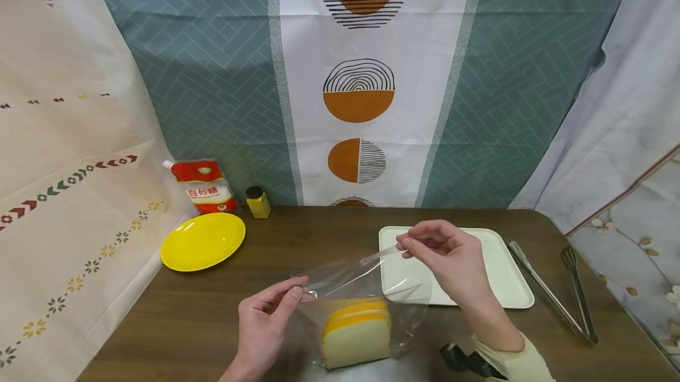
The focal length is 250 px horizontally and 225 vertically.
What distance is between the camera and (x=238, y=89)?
48.3 centimetres

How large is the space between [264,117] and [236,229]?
1.069 ft

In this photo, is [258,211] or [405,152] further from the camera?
[258,211]

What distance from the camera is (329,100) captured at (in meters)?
0.54

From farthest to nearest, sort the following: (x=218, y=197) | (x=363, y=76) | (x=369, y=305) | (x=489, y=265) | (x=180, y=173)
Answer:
(x=218, y=197), (x=180, y=173), (x=489, y=265), (x=363, y=76), (x=369, y=305)

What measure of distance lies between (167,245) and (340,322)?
50.0 cm

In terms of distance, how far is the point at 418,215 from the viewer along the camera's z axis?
749 millimetres

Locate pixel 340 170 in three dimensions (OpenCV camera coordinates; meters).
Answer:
(-0.007, -0.063, 0.674)

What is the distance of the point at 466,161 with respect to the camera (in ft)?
2.09

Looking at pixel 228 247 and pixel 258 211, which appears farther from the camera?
pixel 258 211

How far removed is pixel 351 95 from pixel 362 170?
0.22m

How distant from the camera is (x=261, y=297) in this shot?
322 millimetres

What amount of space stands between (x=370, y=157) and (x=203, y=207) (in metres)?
0.49

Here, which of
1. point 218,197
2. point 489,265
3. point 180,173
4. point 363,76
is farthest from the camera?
point 218,197

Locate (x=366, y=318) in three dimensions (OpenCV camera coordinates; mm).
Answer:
(35, 210, 375)

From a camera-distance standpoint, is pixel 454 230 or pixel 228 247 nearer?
pixel 454 230

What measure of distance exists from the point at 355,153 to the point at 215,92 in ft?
1.10

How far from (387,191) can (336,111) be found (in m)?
0.29

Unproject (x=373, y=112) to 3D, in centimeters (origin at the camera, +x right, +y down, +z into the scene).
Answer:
(6.8, -19.9, 56.4)

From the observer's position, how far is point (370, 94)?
538mm

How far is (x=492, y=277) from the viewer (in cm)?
55.2

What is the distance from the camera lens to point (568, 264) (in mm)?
560

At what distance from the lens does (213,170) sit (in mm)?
648
